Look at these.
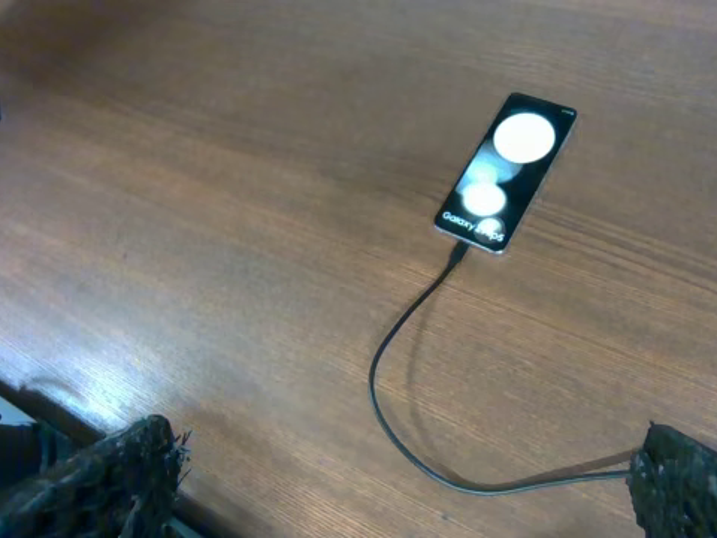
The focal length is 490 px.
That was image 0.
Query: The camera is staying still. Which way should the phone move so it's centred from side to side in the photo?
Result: left
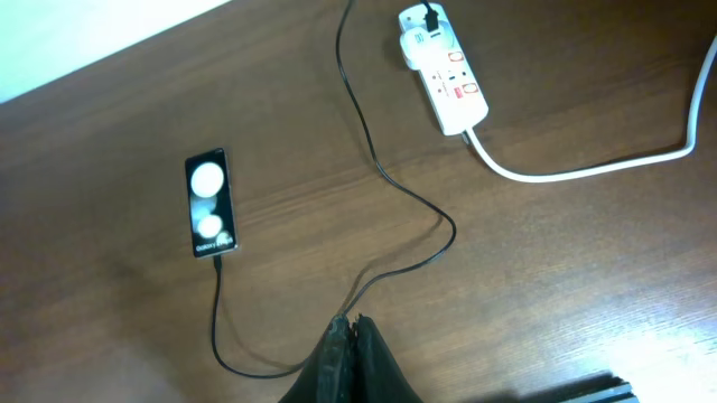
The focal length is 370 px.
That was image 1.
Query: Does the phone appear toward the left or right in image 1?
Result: left
